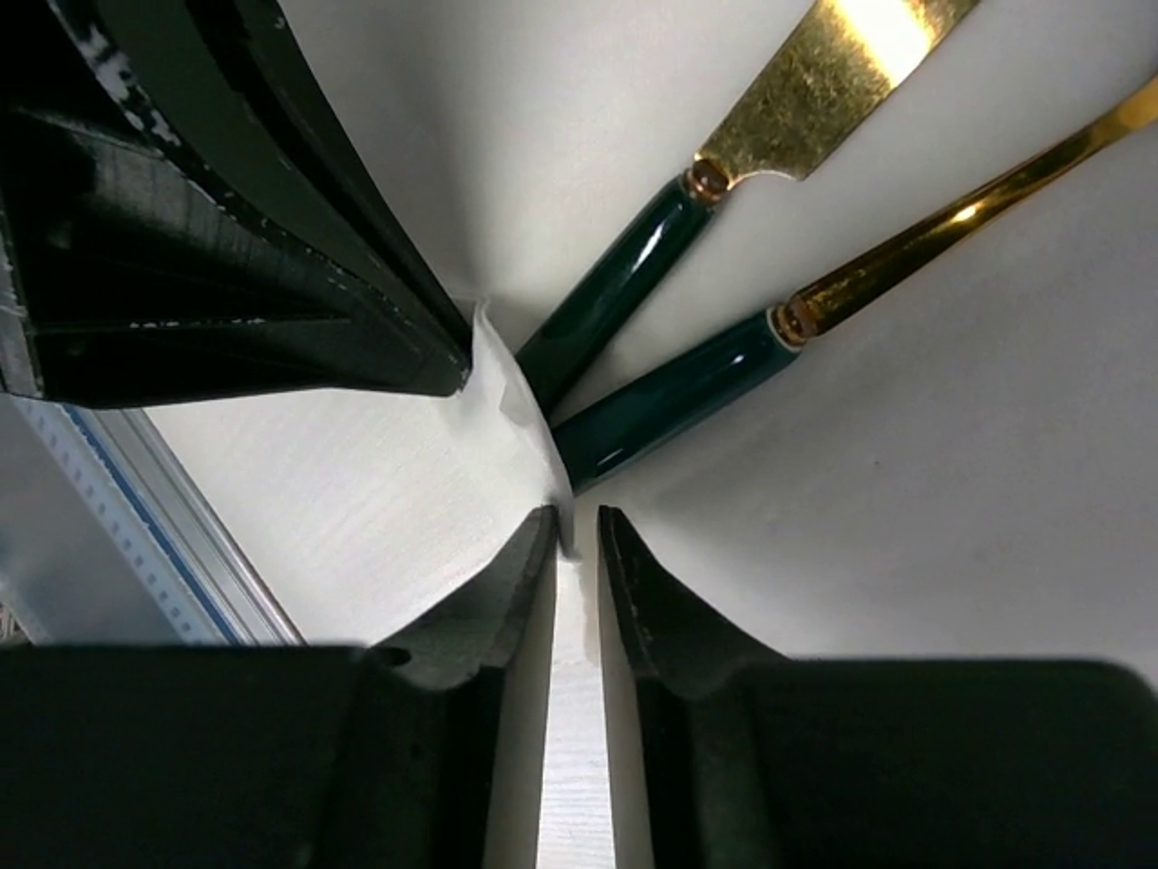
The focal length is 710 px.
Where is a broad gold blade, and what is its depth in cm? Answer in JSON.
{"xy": [833, 73], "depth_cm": 9.9}
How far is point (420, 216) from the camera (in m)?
0.159
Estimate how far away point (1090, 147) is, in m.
0.087
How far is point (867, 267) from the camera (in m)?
0.106
